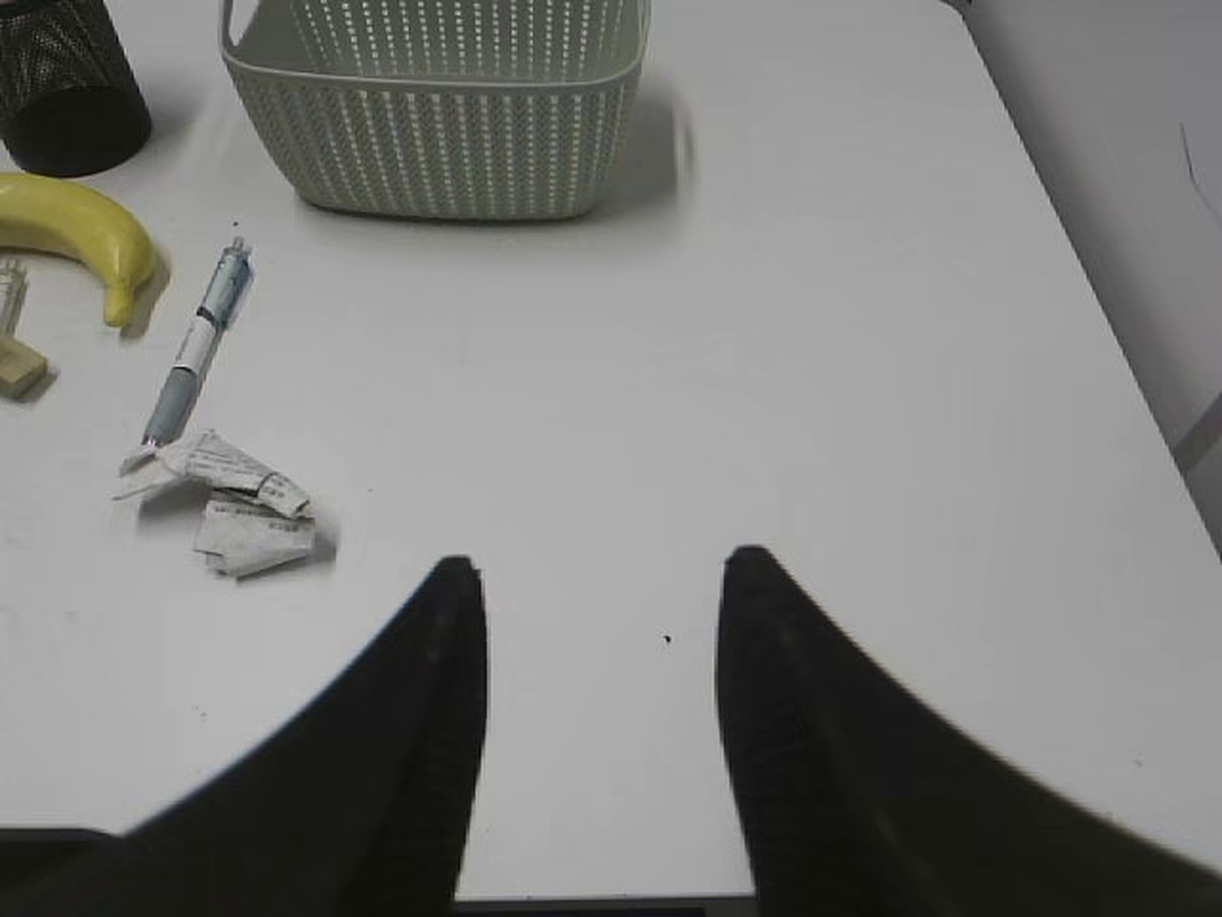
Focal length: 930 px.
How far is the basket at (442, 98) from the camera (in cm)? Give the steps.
Actual span ≈ 18.5 cm
Opposite edges: (247, 111), (629, 111)
Apparent span = 629 − 247 = 382 px
Distance from the camera = focal length × actual span / apparent span = 930 × 18.5 / 382 = 45.0 cm
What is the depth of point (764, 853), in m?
0.10
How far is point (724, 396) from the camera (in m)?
0.43
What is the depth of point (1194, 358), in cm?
44.4
